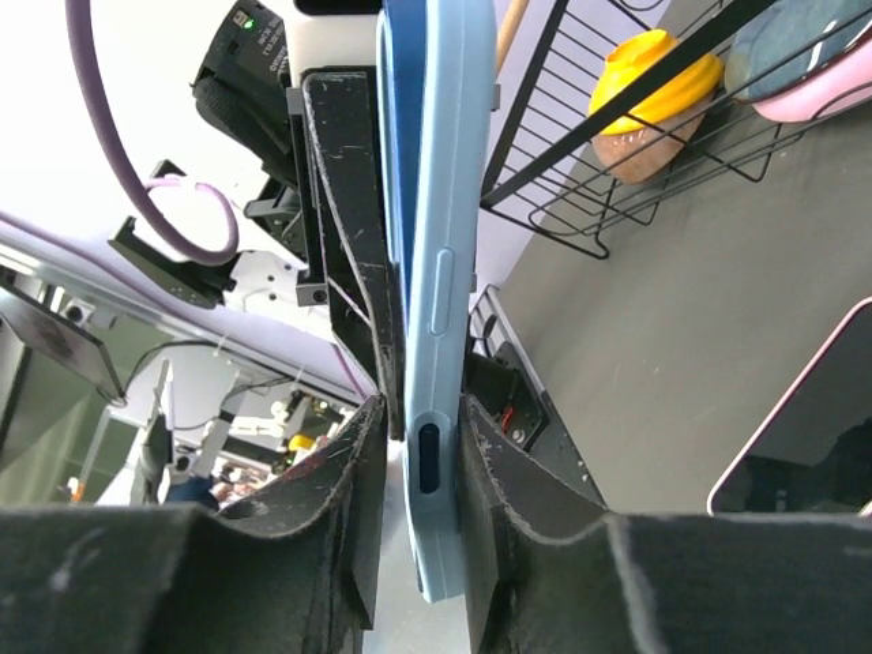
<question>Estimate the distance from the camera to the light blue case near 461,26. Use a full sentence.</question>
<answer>From where the picture was taken, the light blue case near 461,26 is about 3.6 inches away.</answer>
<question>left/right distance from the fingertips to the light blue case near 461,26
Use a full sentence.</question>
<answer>The sideways correction needed to align the end effector with the light blue case near 461,26 is 0.3 inches to the right.</answer>
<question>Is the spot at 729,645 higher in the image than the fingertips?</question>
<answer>No.</answer>
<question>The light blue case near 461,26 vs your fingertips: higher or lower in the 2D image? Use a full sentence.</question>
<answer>In the 2D image, the light blue case near 461,26 appears higher than the fingertips.</answer>
